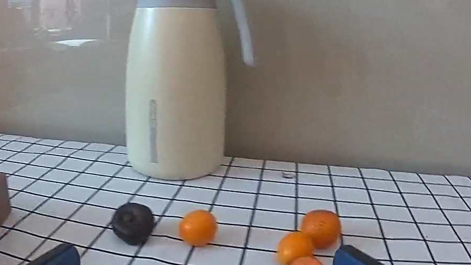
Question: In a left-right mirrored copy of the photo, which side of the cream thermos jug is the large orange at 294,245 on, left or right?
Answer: left

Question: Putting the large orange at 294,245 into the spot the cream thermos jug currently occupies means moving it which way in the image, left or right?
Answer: left

